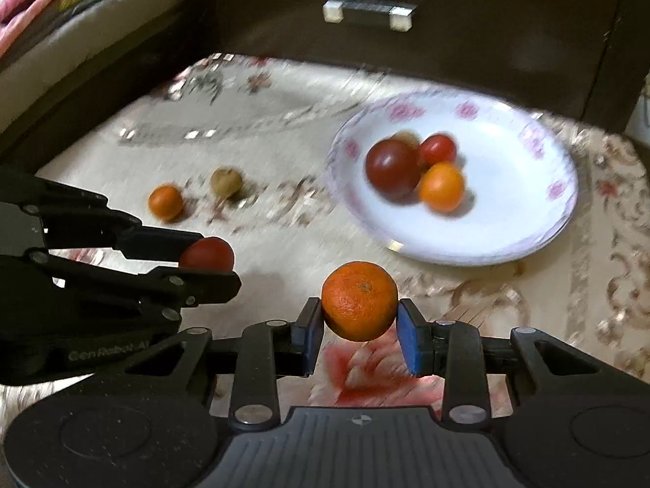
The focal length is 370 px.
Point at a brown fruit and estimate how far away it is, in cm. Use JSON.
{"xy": [225, 182], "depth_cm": 26.5}
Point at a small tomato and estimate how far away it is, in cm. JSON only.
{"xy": [438, 150], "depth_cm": 26.3}
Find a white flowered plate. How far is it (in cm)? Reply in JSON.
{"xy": [510, 192], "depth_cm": 25.8}
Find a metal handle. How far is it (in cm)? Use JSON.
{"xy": [369, 11], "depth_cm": 30.6}
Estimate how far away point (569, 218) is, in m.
0.205
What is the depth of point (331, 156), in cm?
25.9
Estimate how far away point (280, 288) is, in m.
0.228
